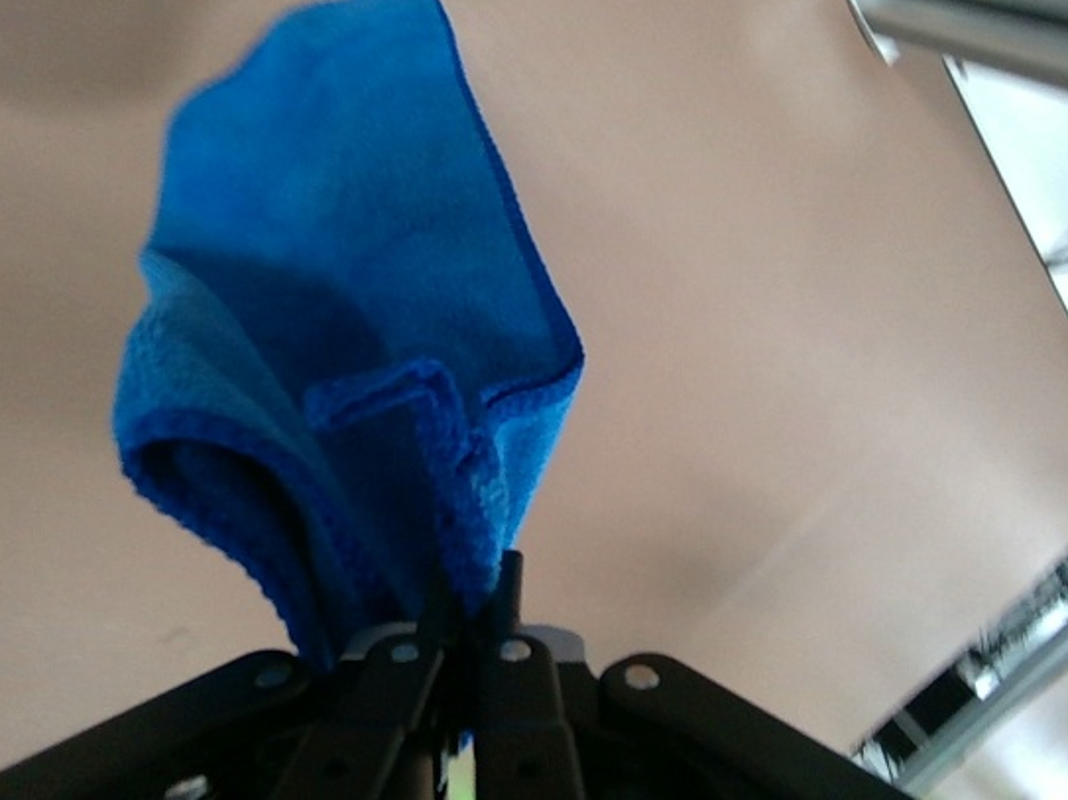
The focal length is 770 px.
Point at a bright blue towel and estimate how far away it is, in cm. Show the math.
Pixel: (303, 398)
Edge pixels: (115, 420), (534, 248)
Size in the image = √((534 - 115)² + (420 - 248)²) = 453 px
Real size ≈ 9.3 cm
Depth = focal length · real size / size in the image = 770 · 9.3 / 453 = 15.8 cm
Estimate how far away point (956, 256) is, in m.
0.73
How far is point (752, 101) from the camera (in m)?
0.52
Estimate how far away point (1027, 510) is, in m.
1.15
